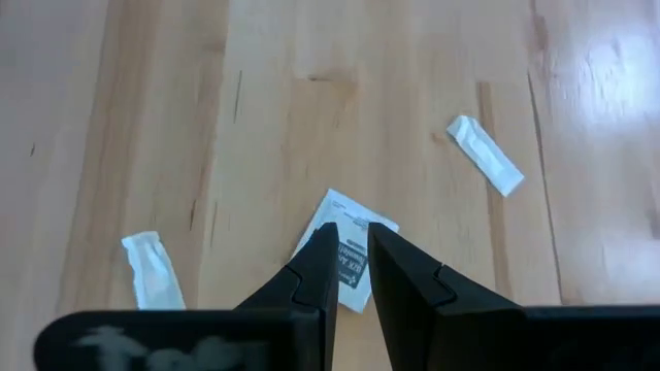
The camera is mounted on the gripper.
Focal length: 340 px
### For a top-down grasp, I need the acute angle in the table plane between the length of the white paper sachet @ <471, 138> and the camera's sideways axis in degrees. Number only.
51

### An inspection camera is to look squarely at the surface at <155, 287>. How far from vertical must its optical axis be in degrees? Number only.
1

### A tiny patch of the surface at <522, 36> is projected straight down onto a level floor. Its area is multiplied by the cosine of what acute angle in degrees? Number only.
0

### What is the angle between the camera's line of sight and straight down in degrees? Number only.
16

